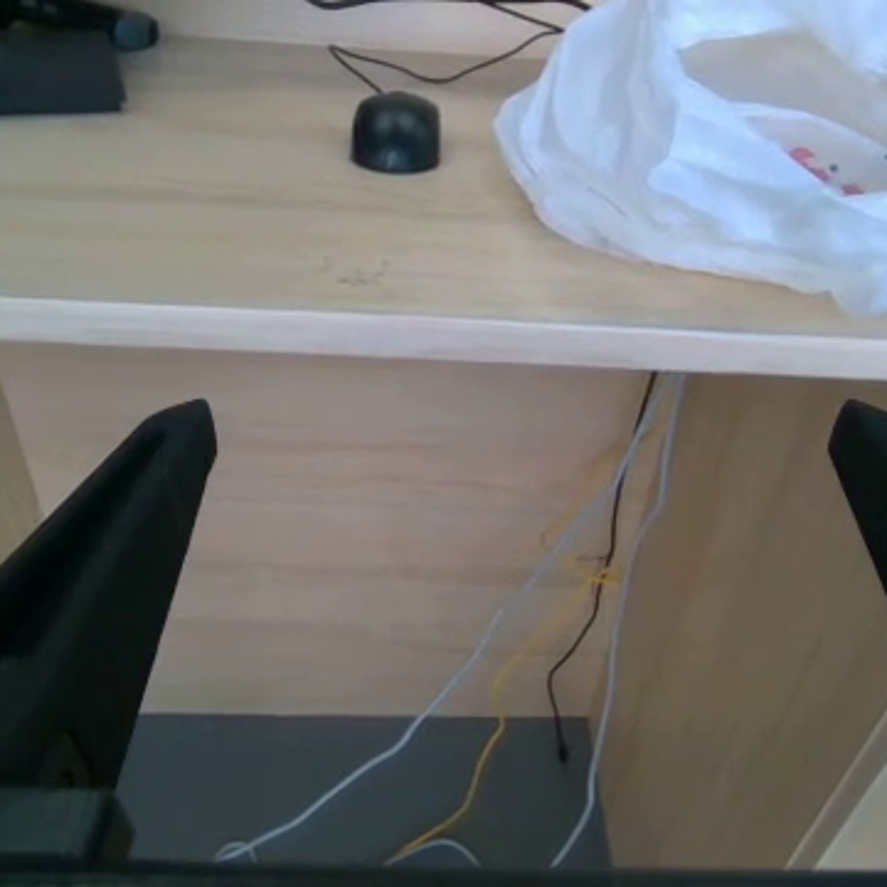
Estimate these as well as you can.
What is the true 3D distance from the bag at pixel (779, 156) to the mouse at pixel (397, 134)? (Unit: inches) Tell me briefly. About 8.5 inches, straight-line.
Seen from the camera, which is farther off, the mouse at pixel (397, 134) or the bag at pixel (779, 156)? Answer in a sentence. The mouse, it's more distant.
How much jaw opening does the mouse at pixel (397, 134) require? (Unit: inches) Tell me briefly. Roughly 1.8 inches.
